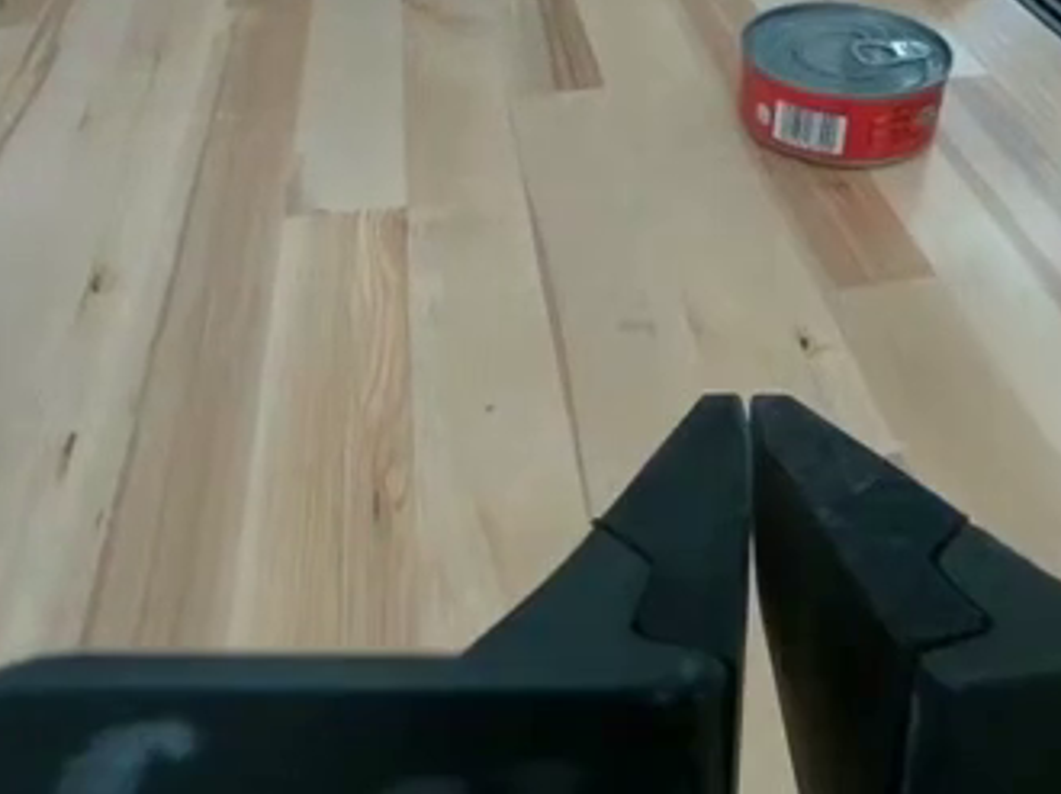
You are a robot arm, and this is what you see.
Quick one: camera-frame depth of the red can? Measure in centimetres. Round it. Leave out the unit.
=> 41
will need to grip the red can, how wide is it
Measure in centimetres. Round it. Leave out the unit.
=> 8
